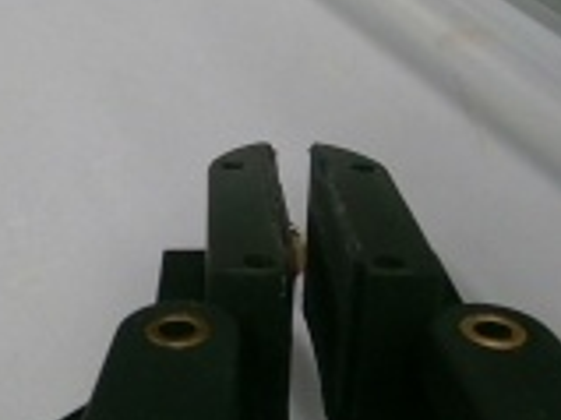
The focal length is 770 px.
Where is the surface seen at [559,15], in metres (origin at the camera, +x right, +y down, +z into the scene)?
(0.053, -0.037, 0.148)

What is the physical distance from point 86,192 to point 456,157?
0.220 ft

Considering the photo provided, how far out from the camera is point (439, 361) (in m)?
0.068

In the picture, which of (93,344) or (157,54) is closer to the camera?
(93,344)

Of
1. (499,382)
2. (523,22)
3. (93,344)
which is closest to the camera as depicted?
(499,382)

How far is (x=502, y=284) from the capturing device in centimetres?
12.3

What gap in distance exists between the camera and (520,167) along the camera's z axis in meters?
0.133

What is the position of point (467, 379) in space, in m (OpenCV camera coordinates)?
(0.015, 0.014, 0.064)

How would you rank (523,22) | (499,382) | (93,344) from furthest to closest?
1. (523,22)
2. (93,344)
3. (499,382)

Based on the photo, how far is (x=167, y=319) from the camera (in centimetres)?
7.0

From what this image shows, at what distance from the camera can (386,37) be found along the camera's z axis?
152 mm

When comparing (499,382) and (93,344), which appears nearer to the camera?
(499,382)

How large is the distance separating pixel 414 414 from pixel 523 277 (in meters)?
0.053

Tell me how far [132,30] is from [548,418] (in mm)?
125

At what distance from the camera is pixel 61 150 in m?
0.146

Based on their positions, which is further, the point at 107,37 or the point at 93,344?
the point at 107,37

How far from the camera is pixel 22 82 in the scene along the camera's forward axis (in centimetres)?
15.6

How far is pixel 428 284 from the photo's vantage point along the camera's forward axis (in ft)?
0.244

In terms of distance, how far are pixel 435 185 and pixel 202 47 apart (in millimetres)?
56

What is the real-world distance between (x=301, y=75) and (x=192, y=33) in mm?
26

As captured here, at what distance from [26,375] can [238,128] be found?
0.058 metres

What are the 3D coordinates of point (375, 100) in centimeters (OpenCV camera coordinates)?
(1.8, -2.0, 14.4)

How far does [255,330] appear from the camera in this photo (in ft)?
0.249
